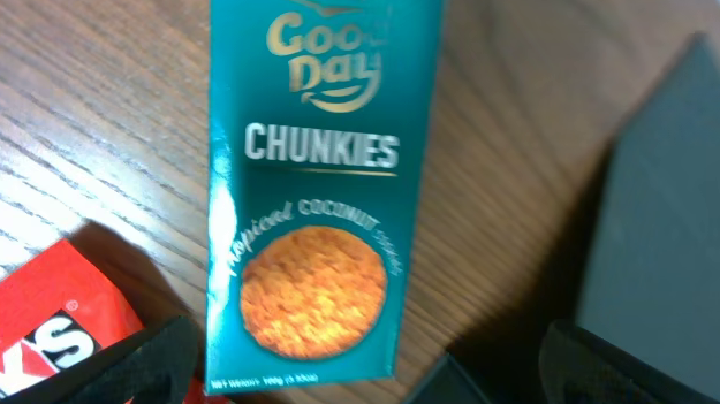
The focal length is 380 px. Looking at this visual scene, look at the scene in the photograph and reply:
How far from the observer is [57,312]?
0.467ft

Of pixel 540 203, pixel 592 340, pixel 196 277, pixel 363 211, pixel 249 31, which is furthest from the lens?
pixel 540 203

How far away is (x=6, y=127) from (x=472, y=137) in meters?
0.200

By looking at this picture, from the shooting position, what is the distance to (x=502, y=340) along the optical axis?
23.2 cm

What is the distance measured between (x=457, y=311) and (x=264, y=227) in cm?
13.6

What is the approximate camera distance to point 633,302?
0.195 m

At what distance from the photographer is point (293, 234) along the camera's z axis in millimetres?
138

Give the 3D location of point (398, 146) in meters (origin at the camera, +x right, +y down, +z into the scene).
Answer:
(0.014, -0.021, 0.141)

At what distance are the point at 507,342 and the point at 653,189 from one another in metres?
0.132

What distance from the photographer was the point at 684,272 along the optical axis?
236mm

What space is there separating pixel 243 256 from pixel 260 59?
68 mm

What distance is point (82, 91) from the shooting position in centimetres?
14.7

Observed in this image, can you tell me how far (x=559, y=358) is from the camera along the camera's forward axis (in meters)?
0.086

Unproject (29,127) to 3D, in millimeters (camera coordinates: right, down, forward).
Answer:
(-127, -29, 145)

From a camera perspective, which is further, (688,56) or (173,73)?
(688,56)

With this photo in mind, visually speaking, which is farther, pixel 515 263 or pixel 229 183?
pixel 515 263

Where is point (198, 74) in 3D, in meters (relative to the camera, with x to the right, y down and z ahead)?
(-0.067, -0.053, 0.156)

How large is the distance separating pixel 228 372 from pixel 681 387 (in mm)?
140

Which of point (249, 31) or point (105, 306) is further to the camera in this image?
point (105, 306)

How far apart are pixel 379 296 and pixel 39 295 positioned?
129 millimetres

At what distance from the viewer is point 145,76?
0.151 meters

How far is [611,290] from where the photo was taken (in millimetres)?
186

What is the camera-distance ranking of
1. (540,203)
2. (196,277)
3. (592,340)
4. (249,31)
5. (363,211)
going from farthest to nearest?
(540,203), (196,277), (363,211), (249,31), (592,340)
